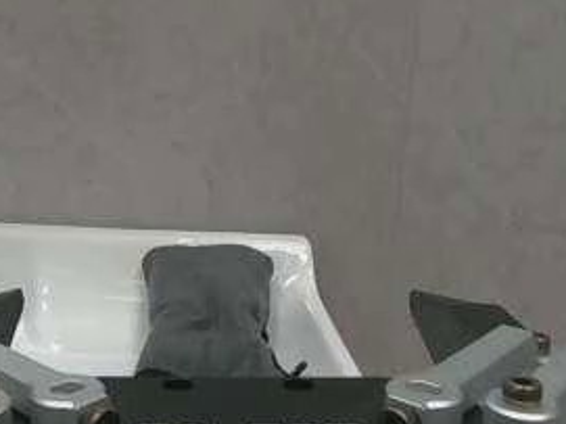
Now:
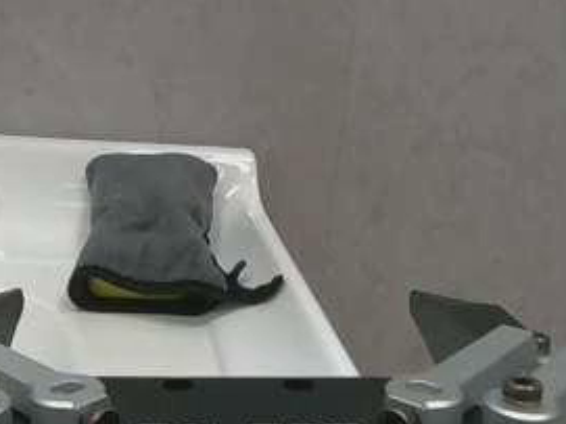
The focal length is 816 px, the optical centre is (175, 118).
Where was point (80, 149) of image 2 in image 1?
[136, 240]
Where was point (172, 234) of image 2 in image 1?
[232, 334]
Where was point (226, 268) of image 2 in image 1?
[285, 365]
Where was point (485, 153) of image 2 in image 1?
[544, 234]
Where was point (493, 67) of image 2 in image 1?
[550, 148]
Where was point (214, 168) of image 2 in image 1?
[269, 257]
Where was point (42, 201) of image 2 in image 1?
[99, 293]
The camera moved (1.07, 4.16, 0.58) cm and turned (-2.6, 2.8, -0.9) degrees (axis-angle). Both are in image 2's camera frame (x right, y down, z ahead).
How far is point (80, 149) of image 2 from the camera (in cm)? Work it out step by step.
Same point in image 1: (136, 240)
Lens distortion: small
Corrected for the turn = (136, 240) rotated by (2.6, -2.8, 0.9) degrees = (95, 202)
Shift in y = 202 − 149 = 53 px
Pixels from centre = 202 − 118 = 84 px
Depth = (focal length × move down − pixels from centre × move ahead) / shift = (816 × 4.16 − 84 × 0.58) / 53 = (3394.56 − 48.72) / 53 = 3345.84 / 53 = 63.1 cm
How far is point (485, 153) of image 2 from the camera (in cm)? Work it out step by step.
Same point in image 1: (544, 234)
Lens distortion: small
Corrected for the turn = (544, 234) rotated by (2.6, -2.8, 0.9) degrees = (494, 200)
Shift in y = 200 − 153 = 47 px
Pixels from centre = 200 − 118 = 82 px
Depth = (focal length × move down − pixels from centre × move ahead) / shift = (816 × 4.16 − 82 × 0.58) / 47 = (3394.56 − 47.56) / 47 = 3347 / 47 = 71.2 cm
